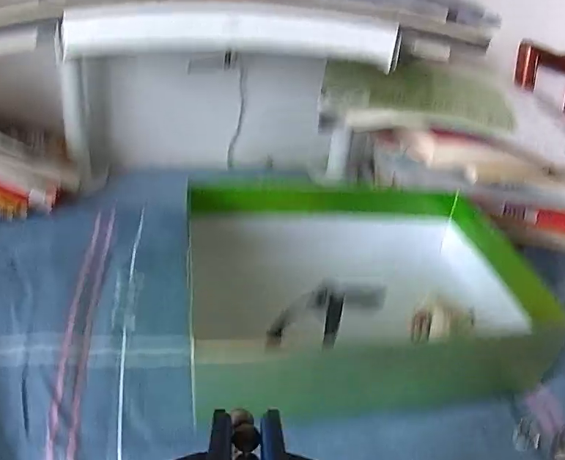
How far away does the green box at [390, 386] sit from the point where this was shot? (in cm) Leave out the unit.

26.5

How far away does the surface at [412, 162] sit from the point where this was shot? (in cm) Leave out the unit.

46.4

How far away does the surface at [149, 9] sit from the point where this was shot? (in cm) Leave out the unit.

27.9

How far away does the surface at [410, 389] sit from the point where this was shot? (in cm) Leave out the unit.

27.2

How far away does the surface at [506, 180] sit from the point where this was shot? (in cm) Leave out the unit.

44.3

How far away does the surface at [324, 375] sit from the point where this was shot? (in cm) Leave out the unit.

24.7

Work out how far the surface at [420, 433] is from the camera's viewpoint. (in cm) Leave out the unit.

27.5

